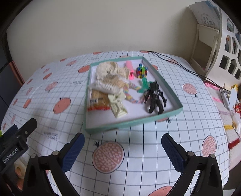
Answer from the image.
Please determine how far apart the cream hair clip near (118, 106) and the surface at (120, 28) are. Report lengths in centimetres. -> Straight line: 53.1cm.
The green clip near (144, 84) from the surface at (92, 61), distance in centimetres? -> It comes to 32.6cm.
Do you think the green clip near (144, 84) or the cream hair clip near (118, 106) is closer to the camera? -> That would be the cream hair clip.
The surface at (71, 118) — depth in centimetres? -> Maybe 22.1cm.
What distance is the snack packet near (98, 99) from the camera at in centimetres? -> Around 21.7cm.
In terms of depth, which comes first from the camera: the surface at (165, 35) or the multicoloured toy near (141, 71)? -> the multicoloured toy near (141, 71)
Distance of the snack packet near (98, 99) relative to the multicoloured toy near (141, 71) in centimetres? -> I get 16.5cm.
